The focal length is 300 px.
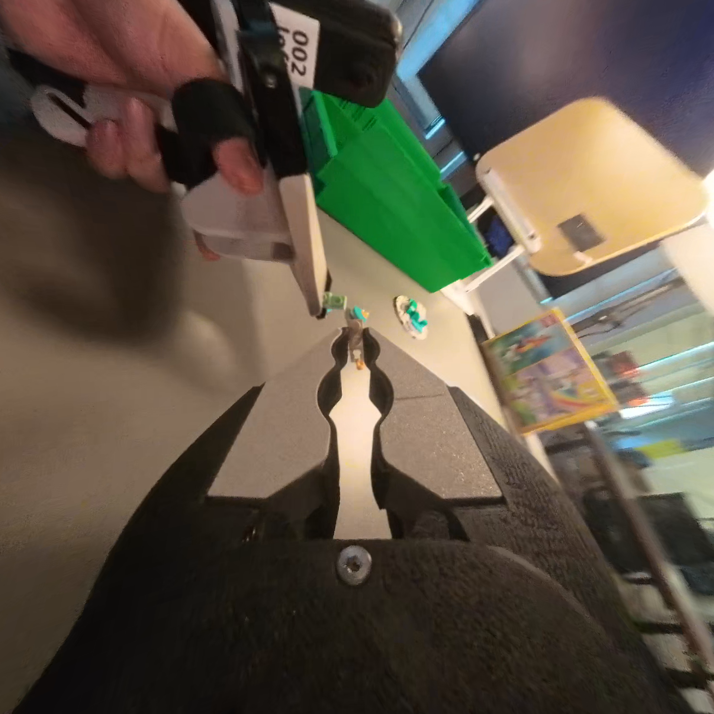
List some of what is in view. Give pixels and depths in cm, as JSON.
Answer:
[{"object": "round white-and-teal build", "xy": [411, 311], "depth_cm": 37.0}, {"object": "pale yellow tabletop", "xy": [591, 185], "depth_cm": 51.1}, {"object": "bin", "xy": [386, 205], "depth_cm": 34.1}, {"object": "colourful box", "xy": [548, 370], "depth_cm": 51.5}]

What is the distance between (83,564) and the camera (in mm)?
93

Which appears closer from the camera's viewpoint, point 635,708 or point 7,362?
point 635,708

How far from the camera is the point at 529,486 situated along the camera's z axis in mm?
66

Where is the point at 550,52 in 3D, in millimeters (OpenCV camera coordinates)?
(726, -1141, 1121)

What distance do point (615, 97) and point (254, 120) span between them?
1.834m

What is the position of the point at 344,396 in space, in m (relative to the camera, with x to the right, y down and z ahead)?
(-0.009, 0.030, 0.222)

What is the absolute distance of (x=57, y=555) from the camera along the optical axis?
90mm

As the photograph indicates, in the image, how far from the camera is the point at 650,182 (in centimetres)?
47.2

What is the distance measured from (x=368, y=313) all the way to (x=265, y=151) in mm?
169

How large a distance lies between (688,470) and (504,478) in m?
6.792

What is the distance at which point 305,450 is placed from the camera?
0.075 meters

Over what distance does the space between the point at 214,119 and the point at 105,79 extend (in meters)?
0.063

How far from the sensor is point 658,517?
7.454ft

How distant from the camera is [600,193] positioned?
0.500 meters

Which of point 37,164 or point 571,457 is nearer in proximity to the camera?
point 37,164

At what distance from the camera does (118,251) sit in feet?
0.481

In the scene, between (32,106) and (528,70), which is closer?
(32,106)
